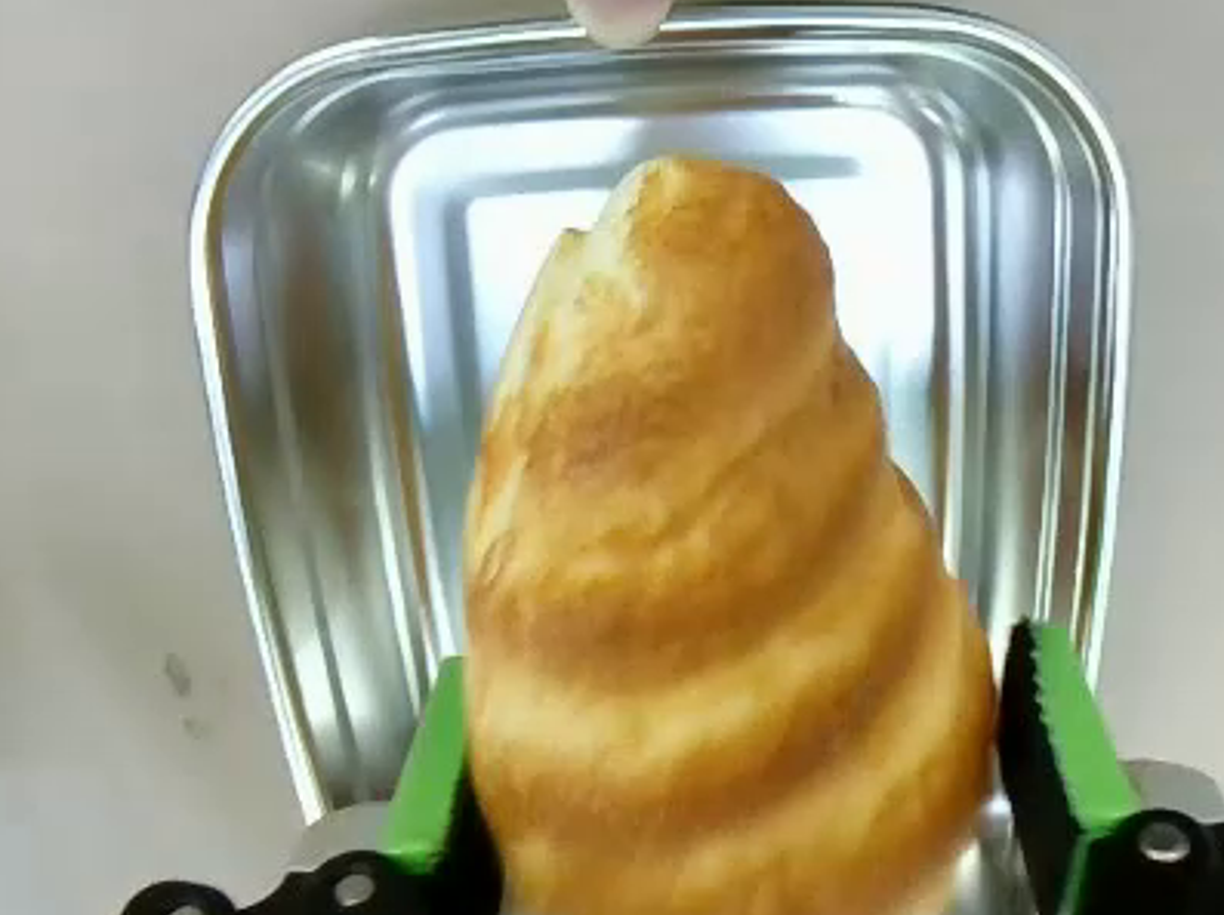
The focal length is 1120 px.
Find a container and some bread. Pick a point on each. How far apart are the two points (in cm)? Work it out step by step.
Container: at (386, 195), depth ≈ 19.0 cm
Bread: at (729, 682), depth ≈ 10.1 cm
Gap in the image plane ≈ 8.3 cm
Depth gap = 19.0 − 10.1 = 8.9 cm
Distance = √(gap in the image plane² + depth gap²) = √(8.3² + 8.9²) = 12.2 cm
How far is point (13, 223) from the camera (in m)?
0.197
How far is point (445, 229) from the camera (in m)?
0.195
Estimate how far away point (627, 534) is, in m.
0.103
